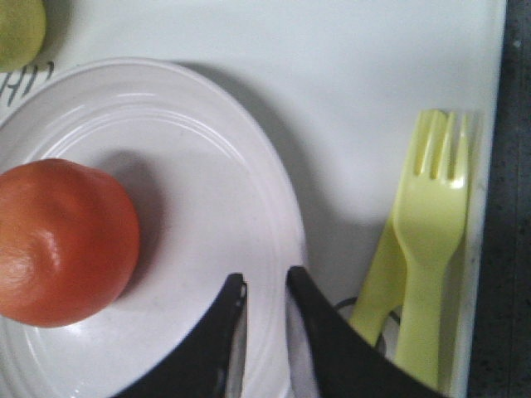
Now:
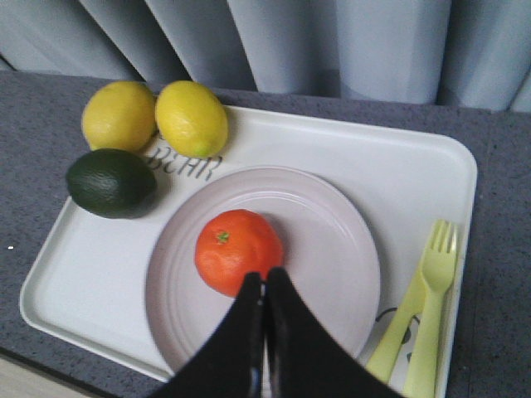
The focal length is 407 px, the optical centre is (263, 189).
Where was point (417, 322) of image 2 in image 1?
[397, 322]
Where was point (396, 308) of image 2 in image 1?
[354, 300]
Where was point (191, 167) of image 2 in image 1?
[11, 90]
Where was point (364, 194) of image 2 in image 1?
[285, 83]
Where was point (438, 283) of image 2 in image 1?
[432, 247]
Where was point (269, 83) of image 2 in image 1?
out of view
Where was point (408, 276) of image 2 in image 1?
[375, 233]
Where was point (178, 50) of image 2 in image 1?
out of view
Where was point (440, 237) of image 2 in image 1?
[431, 148]
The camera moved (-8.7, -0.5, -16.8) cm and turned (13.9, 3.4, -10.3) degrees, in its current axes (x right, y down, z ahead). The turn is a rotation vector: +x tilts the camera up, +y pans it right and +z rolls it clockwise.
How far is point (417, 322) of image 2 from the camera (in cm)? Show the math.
In image 1: (397, 322)
Lens distortion: small
With the camera's turn undone = (397, 322) rotated by (-13.9, -3.4, 10.3) degrees = (348, 463)
Disparity in y = 463 - 322 = 141 px
Pixels from centre = 463 - 189 = 274 px
Depth = (focal length × move down - pixels from centre × move ahead) / disparity = (407 × (-0.5) - 274 × (-16.8)) / 141 = (-203.5 - (-4603.2)) / 141 = 4399.7 / 141 = 31.2 cm
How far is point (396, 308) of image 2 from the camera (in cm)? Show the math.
In image 1: (354, 300)
Lens distortion: small
With the camera's turn undone = (354, 300) rotated by (-13.9, -3.4, 10.3) degrees = (305, 428)
Disparity in y = 428 - 308 = 120 px
Pixels from centre = 428 - 189 = 239 px
Depth = (focal length × move down - pixels from centre × move ahead) / disparity = (407 × (-0.5) - 239 × (-16.8)) / 120 = (-203.5 - (-4015.2)) / 120 = 3811.7 / 120 = 31.8 cm
